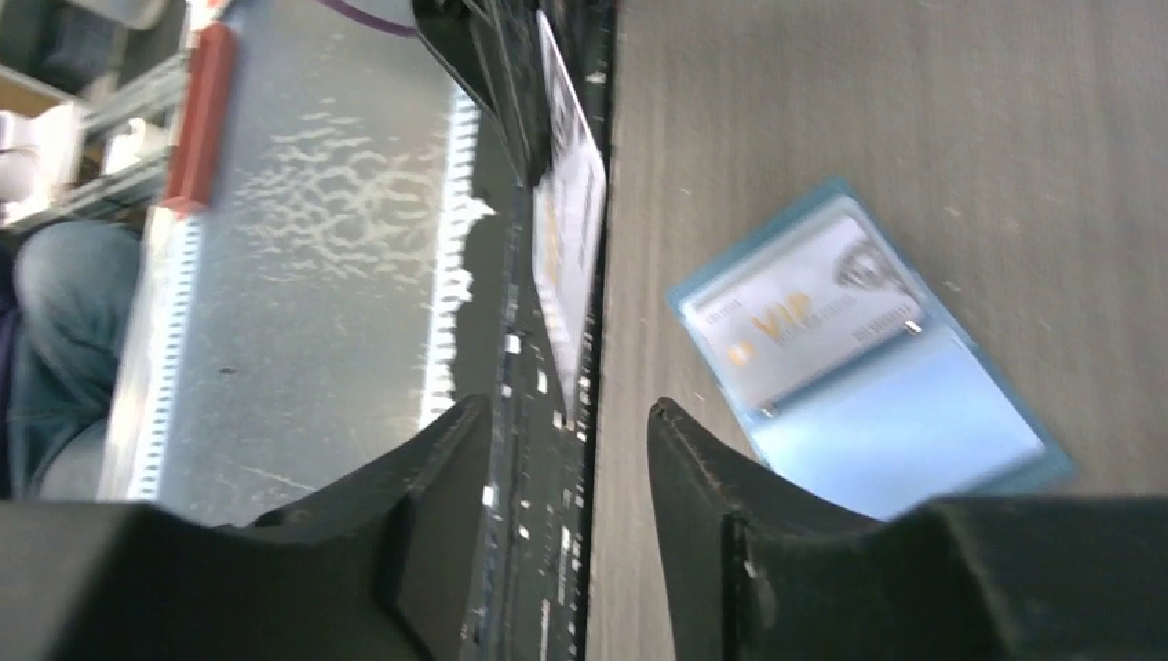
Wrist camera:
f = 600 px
the white VIP card at x=813, y=302 width (real):
6.3 centimetres
length estimate for the white VIP card at x=813, y=302:
9.2 centimetres
